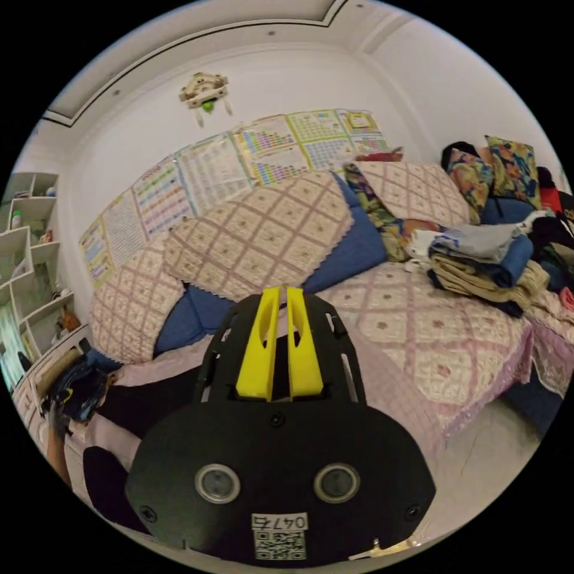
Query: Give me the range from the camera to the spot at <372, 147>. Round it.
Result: ~48 inches
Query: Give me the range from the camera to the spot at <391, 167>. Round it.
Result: ~34 inches
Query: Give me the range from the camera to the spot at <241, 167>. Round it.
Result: ~45 inches
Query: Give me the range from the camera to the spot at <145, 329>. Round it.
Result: ~31 inches
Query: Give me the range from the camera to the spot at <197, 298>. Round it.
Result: ~34 inches
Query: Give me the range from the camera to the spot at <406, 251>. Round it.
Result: ~31 inches
